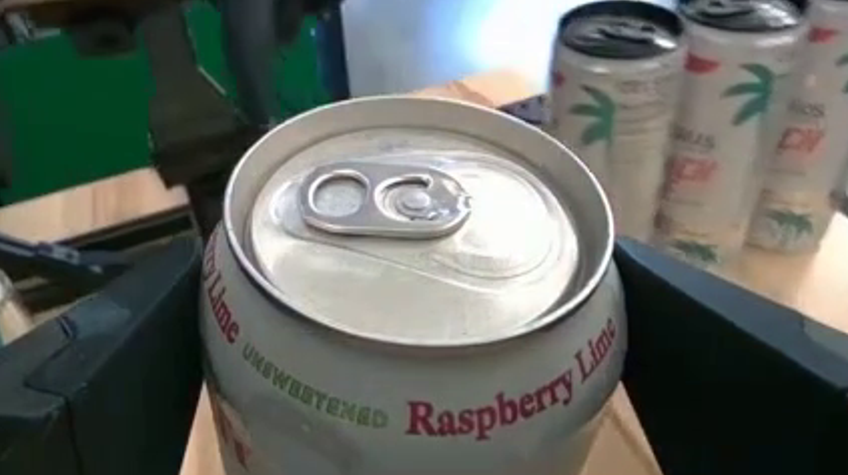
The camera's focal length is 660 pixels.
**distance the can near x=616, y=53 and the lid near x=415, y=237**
21.9 centimetres

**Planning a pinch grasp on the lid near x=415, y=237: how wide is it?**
4.3 centimetres

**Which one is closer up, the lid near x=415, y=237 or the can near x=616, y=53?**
The lid

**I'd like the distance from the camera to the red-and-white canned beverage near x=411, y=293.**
8.0 centimetres

